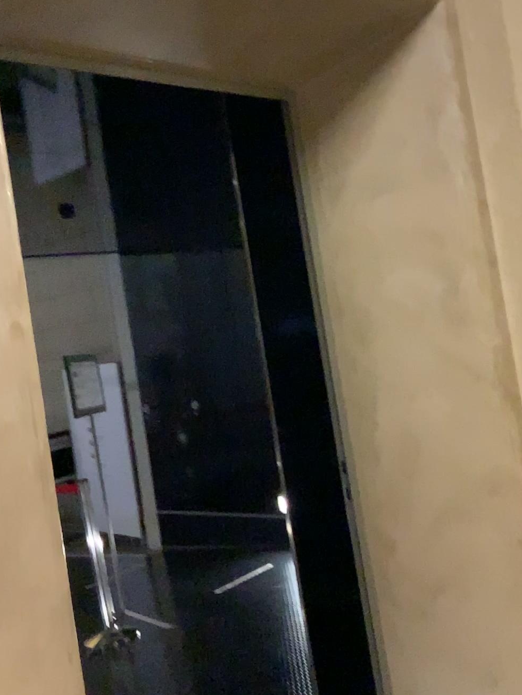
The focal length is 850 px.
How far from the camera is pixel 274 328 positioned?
3401mm

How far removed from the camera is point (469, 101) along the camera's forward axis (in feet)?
9.65

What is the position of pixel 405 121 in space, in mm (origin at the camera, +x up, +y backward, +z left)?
(821, -3005, -526)

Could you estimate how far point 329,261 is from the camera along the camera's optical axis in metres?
3.21

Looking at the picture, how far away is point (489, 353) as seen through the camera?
9.73 ft

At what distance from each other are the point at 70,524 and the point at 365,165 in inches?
74.9

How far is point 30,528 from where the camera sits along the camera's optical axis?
157 cm

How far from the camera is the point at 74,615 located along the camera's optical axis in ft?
5.45

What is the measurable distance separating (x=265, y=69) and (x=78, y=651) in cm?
203

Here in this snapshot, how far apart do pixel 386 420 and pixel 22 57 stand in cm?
177

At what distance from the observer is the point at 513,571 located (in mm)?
3003

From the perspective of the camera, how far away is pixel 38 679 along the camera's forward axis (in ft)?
5.16

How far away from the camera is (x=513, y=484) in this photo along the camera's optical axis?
2966 millimetres

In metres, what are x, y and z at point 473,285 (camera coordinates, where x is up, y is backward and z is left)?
(0.22, -2.97, -0.76)

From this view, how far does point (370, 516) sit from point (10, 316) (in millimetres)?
2005

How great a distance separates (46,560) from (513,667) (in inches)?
81.2

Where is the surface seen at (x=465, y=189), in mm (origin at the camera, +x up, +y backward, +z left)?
(562, -2950, -728)
